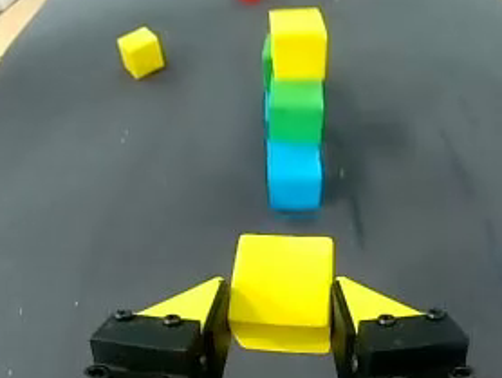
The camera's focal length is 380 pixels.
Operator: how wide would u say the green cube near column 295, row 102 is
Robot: approx. 31 mm
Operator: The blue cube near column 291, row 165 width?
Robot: approx. 30 mm
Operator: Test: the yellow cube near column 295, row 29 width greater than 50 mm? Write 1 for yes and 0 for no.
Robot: 0
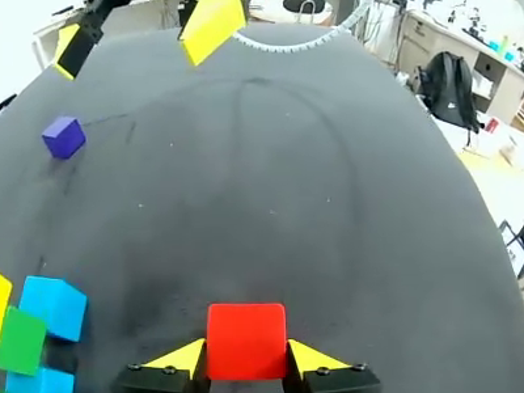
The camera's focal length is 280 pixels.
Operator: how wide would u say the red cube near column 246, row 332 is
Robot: approx. 31 mm
